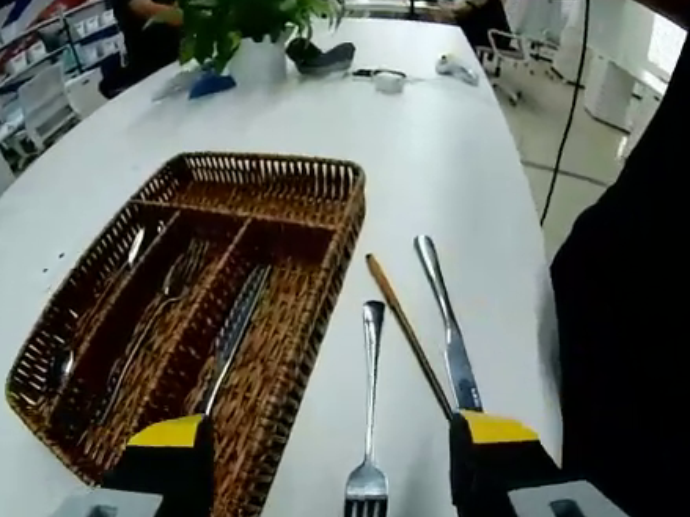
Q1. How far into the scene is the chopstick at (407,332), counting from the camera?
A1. About 25.1cm from the camera.

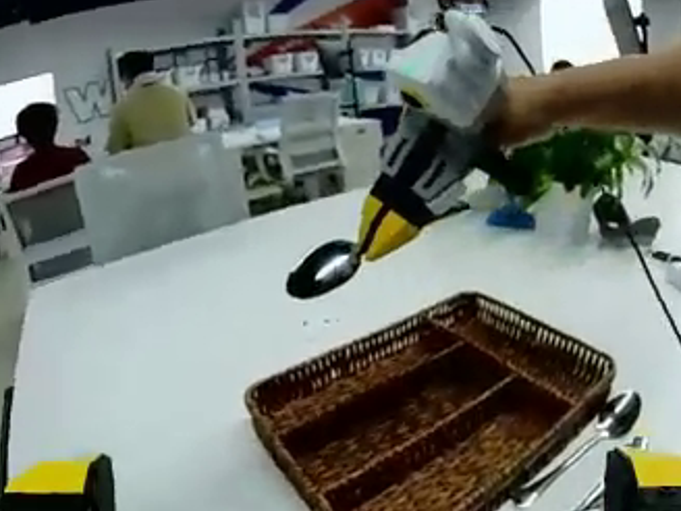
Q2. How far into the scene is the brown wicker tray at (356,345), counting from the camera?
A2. About 51.8cm from the camera.

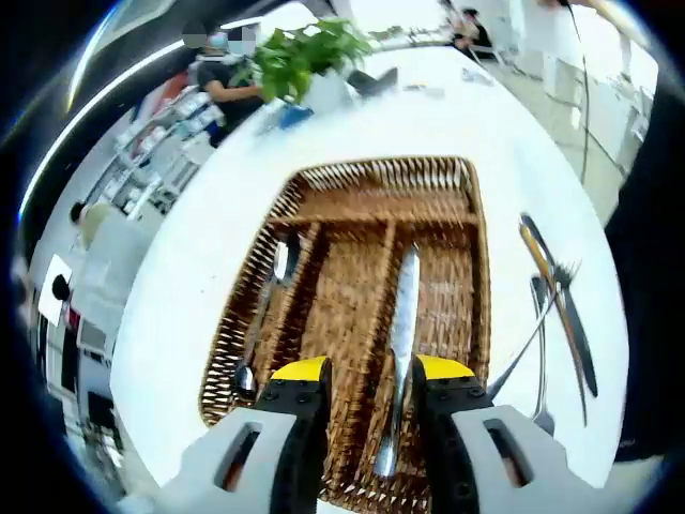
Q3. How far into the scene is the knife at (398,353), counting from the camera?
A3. About 18.5cm from the camera.

